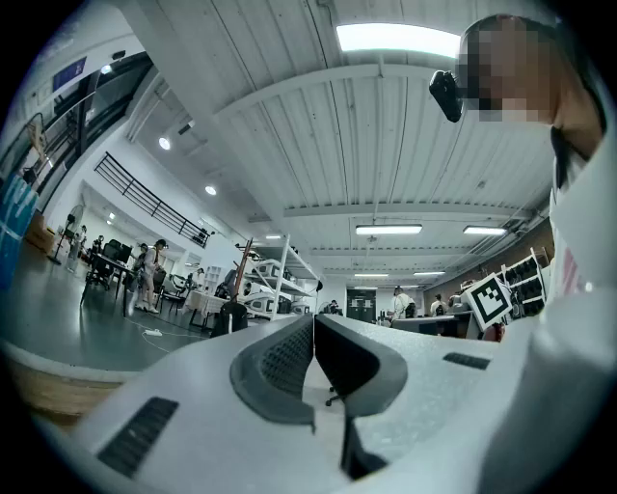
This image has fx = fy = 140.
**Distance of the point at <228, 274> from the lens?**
It's roughly 123.1 centimetres from the lens.

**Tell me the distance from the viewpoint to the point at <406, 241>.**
Close to 333.6 centimetres.

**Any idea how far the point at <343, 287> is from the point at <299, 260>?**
Just about 335.8 centimetres.

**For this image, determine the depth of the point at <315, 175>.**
The camera is 196.8 centimetres from the point at <315, 175>.

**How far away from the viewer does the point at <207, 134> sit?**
I'd estimate 119.4 centimetres.

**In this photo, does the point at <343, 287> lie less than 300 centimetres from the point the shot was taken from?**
nope

